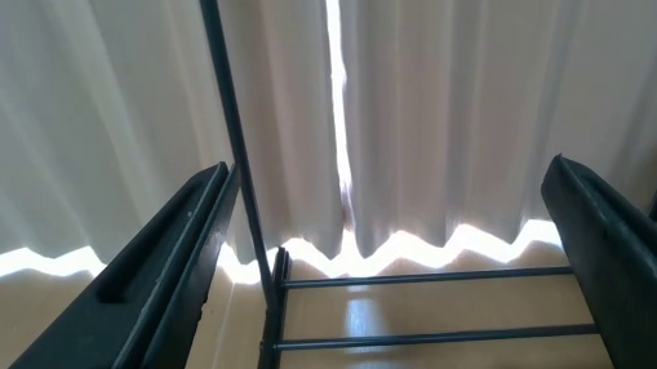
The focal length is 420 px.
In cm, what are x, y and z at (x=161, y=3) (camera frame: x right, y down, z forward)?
(-28.9, -31.7, 75.6)

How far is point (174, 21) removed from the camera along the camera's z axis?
30.44 inches

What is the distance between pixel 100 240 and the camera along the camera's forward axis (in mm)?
1099

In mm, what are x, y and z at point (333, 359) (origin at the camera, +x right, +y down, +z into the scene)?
(11, 355, 846)

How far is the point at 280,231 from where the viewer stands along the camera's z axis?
1067 millimetres

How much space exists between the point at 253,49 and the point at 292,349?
599 millimetres

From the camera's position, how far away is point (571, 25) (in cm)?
74.6

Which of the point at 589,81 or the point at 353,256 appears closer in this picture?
the point at 589,81

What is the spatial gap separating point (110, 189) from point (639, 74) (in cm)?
118.1

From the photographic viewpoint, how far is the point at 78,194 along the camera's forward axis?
1015 mm

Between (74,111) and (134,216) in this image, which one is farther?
(134,216)

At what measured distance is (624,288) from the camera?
12.9 cm

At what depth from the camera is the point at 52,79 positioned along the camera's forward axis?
863 millimetres

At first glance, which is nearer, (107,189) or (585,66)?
(585,66)

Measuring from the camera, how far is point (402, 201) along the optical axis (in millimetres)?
992

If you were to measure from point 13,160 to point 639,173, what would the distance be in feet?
4.652

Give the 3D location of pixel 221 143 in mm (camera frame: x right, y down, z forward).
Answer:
(-222, -85, 895)

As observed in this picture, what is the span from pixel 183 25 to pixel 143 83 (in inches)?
5.76

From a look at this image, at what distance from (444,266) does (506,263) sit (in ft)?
0.503

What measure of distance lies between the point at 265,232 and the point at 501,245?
1.950ft

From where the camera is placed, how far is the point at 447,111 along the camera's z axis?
0.835 metres
